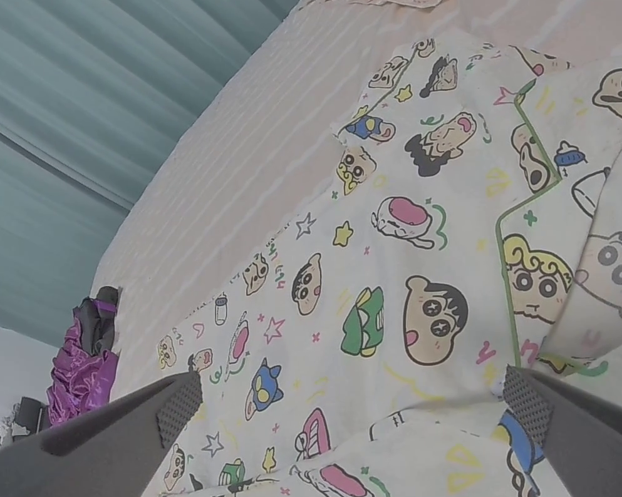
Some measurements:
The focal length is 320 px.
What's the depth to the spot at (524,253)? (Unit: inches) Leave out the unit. 5.8
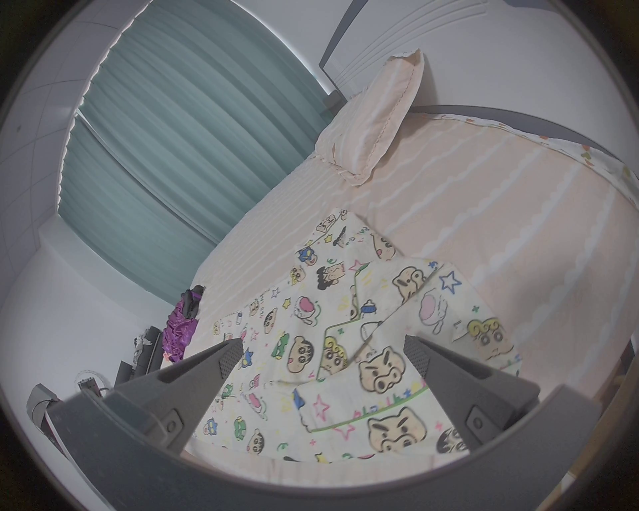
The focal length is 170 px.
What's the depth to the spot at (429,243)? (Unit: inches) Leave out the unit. 8.4
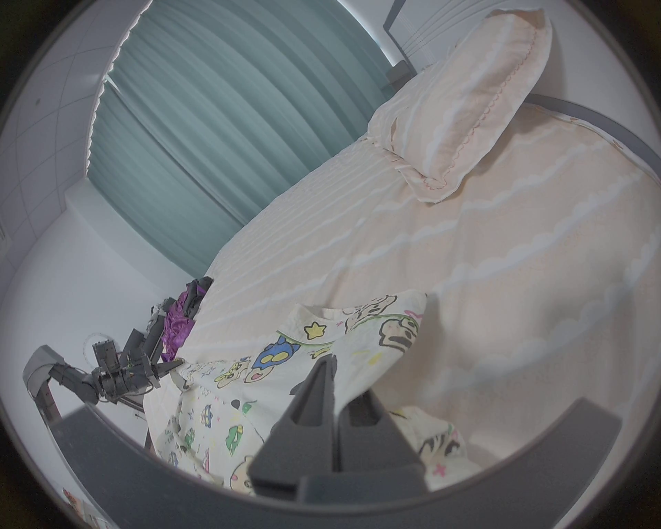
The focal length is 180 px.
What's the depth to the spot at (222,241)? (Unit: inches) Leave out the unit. 69.9
